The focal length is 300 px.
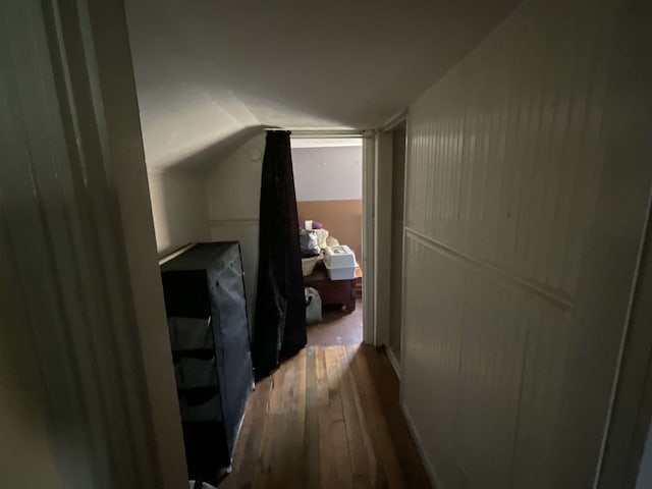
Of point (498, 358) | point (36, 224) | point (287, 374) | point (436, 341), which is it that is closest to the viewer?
point (36, 224)

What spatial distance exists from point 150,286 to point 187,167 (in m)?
1.90

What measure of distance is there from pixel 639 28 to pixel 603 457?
61 cm

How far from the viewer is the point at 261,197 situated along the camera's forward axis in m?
2.52

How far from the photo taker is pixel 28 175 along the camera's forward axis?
0.33m

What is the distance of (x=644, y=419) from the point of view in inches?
15.6

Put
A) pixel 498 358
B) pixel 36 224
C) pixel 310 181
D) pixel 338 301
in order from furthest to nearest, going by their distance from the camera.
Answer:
pixel 310 181 → pixel 338 301 → pixel 498 358 → pixel 36 224

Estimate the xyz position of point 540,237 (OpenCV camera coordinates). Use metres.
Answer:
(0.52, -0.02, 0.73)

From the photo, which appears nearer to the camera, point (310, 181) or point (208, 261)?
point (208, 261)

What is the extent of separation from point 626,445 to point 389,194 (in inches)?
86.7

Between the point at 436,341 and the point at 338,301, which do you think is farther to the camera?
the point at 338,301

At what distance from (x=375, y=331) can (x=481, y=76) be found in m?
2.30

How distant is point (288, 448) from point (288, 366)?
33.3 inches

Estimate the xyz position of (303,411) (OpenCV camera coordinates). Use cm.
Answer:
(-16, 115, 207)

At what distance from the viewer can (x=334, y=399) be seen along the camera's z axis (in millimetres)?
2168

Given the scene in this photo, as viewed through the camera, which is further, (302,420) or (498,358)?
(302,420)

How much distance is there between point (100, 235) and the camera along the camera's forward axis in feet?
1.23

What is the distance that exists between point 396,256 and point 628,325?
7.29ft

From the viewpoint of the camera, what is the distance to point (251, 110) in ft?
5.65

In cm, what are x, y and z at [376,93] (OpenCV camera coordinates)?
(23, -68, 134)

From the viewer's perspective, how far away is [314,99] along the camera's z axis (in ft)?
4.70

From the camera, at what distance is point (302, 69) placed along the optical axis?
1.03 meters

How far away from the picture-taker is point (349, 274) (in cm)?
349
